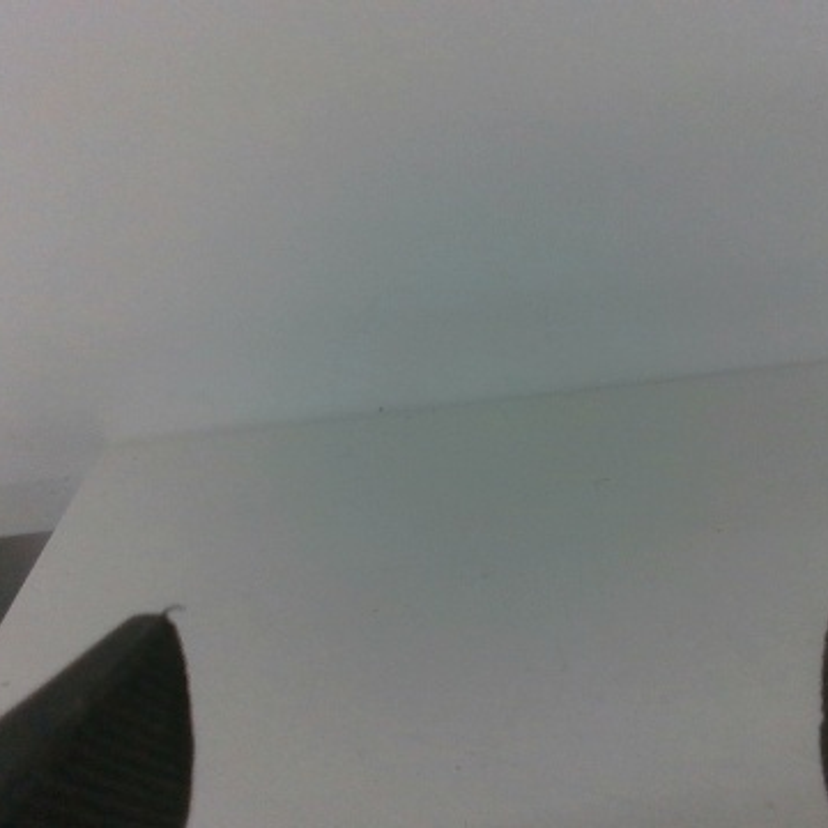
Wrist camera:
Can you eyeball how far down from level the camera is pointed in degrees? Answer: 25
